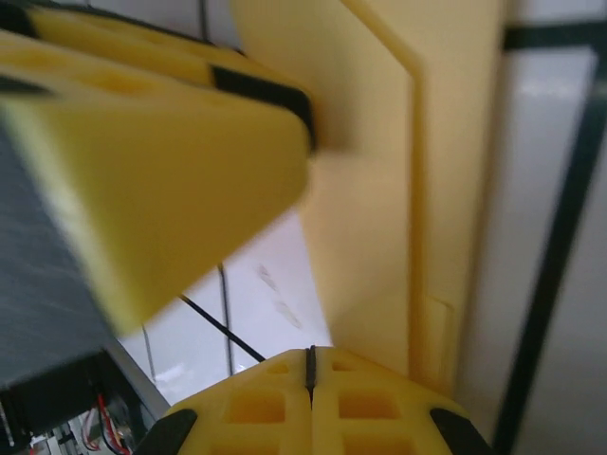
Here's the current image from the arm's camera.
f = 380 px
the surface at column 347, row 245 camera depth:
0.085 meters
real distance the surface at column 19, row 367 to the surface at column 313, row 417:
0.048 meters
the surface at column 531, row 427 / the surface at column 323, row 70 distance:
0.080 meters
